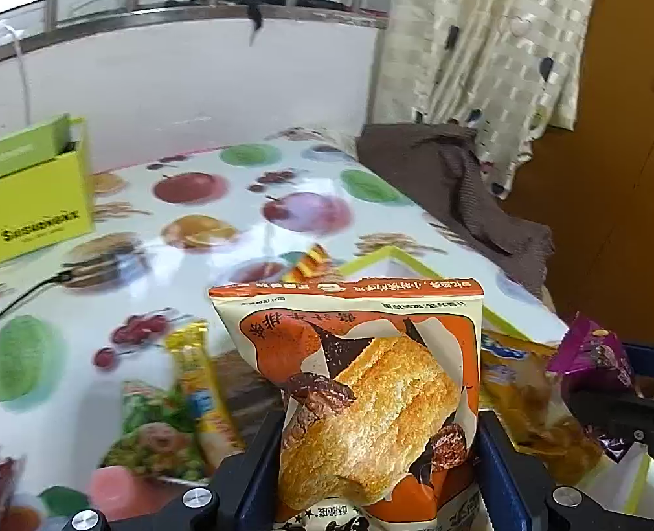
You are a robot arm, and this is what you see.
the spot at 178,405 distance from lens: 8.4 inches
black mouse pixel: not in view
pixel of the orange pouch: 373,401
